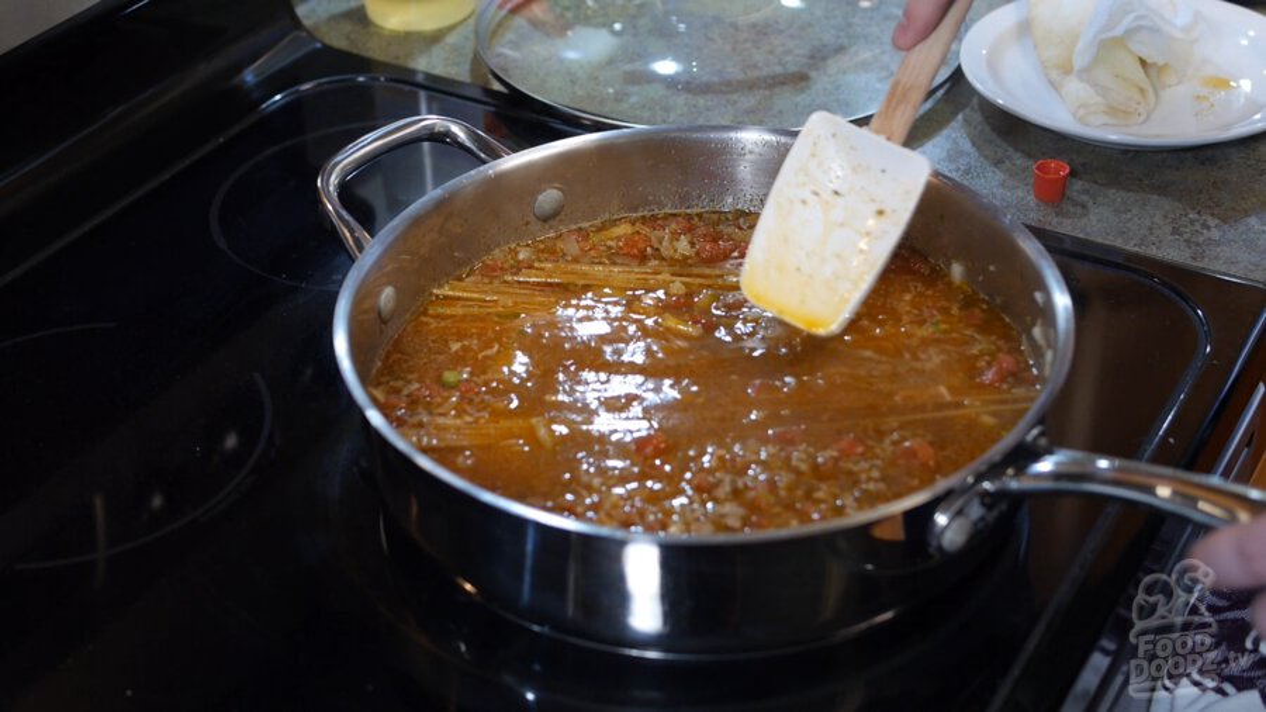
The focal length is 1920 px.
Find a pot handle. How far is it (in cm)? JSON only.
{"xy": [383, 147], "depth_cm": 84.1}
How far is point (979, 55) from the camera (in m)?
1.019
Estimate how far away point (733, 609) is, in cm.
66.1
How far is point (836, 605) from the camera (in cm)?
67.2
